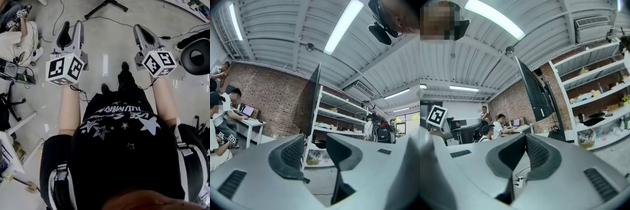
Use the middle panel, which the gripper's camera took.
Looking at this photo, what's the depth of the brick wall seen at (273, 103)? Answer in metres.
Around 1.631 m.
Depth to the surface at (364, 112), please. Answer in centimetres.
Around 208.1 cm.
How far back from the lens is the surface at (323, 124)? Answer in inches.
Around 60.3 in.
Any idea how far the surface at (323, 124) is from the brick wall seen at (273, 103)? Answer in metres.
Around 1.562 m.
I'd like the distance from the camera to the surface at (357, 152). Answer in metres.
Around 0.054 m.
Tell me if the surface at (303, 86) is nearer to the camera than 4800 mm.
Yes.
